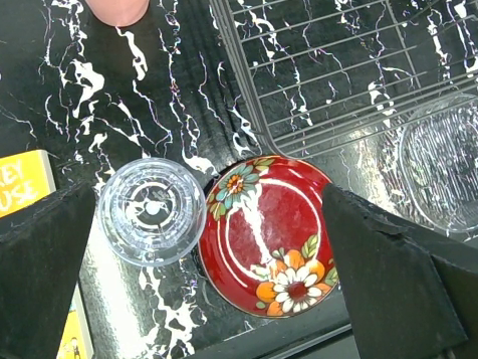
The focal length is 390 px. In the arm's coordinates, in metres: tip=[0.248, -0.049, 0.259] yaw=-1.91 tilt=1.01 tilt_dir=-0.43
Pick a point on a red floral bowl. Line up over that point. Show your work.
Red floral bowl: pixel (265, 249)
Spot straight below the gripper: (174, 190)
Offset right in the image ≈ 0.093 m
Offset up in the image ≈ -0.058 m
Image right, in the arm's axes = (cos(yaw), sin(yaw)) = (cos(-1.91), sin(-1.91)) = (-0.333, -0.943)
Image up, in the arm's axes = (-sin(yaw), cos(yaw)) = (0.943, -0.333)
Move = offset right · image right + offset up · image up = 0.093 · (-0.333, -0.943) + (-0.058) · (0.943, -0.333) = (-0.086, -0.068) m
New position = tip + move = (0.248, -0.049) + (-0.086, -0.068) = (0.162, -0.117) m
Length of the move = √((-0.086)² + (-0.068)²) = 0.110 m
Lined up before moving (within 0.02 m)? 0.110 ≥ 0.02, so no
